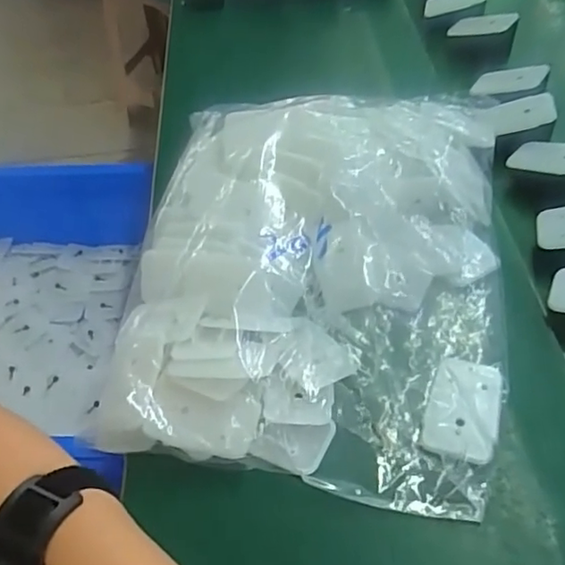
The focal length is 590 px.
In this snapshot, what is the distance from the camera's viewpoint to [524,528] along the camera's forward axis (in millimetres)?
329

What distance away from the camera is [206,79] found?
859 mm

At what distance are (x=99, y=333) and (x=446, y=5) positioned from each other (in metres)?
0.559

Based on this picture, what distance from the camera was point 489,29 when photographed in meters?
0.607

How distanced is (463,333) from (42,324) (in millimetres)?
528

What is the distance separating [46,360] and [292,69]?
48.8 cm

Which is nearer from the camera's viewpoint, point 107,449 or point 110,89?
point 107,449

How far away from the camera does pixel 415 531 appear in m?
0.336

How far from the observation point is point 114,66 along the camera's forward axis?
1.781m

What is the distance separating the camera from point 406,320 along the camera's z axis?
0.426 m

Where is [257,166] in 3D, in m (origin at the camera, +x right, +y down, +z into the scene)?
(-0.019, -0.088, 0.449)

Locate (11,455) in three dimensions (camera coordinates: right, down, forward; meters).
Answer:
(-0.142, 0.090, 0.309)

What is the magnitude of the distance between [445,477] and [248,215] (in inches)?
9.04

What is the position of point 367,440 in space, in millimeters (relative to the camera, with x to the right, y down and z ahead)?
(53, 98, 368)

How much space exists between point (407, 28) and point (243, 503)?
0.585 metres

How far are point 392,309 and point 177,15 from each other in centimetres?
57.4

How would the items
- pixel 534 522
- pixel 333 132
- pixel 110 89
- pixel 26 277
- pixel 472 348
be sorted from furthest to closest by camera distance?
pixel 110 89 → pixel 26 277 → pixel 333 132 → pixel 472 348 → pixel 534 522

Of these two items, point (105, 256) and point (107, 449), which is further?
point (105, 256)

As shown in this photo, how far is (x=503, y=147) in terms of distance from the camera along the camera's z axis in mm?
508

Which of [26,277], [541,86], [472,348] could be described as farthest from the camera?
[26,277]

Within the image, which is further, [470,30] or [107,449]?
[470,30]

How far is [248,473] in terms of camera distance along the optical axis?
35.6 cm

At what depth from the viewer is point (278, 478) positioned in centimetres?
35.7
